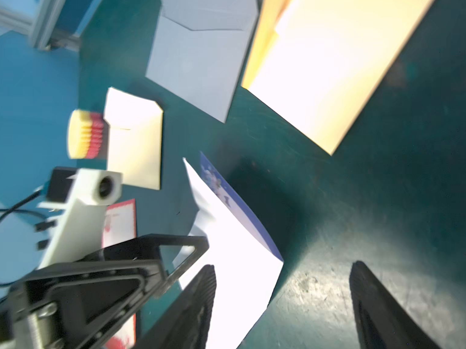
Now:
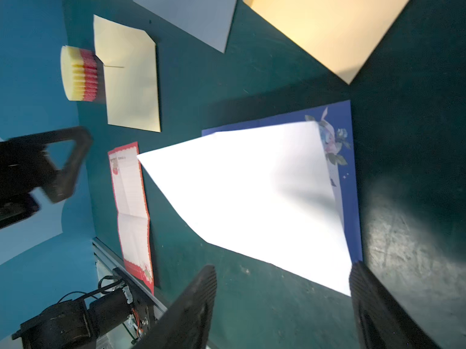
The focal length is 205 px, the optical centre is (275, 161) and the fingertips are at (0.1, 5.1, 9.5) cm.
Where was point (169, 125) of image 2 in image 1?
[168, 184]
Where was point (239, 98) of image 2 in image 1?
[236, 161]
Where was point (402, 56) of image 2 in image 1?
[372, 133]
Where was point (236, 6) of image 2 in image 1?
[236, 88]
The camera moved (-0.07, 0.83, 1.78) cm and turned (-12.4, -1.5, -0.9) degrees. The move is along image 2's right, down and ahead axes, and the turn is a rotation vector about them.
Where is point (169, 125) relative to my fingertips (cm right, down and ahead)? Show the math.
Match in image 1: (168, 184)
Lens distortion: small, but non-square pixels can throw off triangulation
Estimated depth ~ 26.9 cm
Right of the camera ~ -14.0 cm
Down from the camera ~ -4.3 cm
Offset = (right, down, depth) - fingertips = (-14.0, -4.3, 26.9) - (0.1, 5.1, 9.5) = (-14.1, -9.4, 17.4) cm
Would the fingertips close on that exact spot? no
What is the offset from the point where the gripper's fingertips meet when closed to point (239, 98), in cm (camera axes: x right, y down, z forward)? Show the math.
Match in image 1: (236, 161)
Lens distortion: small, but non-square pixels can throw off triangulation
Estimated depth ~ 18.8 cm
Right of the camera ~ -3.3 cm
Down from the camera ~ -5.3 cm
Offset = (right, down, depth) - fingertips = (-3.3, -5.3, 18.8) - (0.1, 5.1, 9.5) = (-3.4, -10.4, 9.3) cm
Would the fingertips close on that exact spot? no
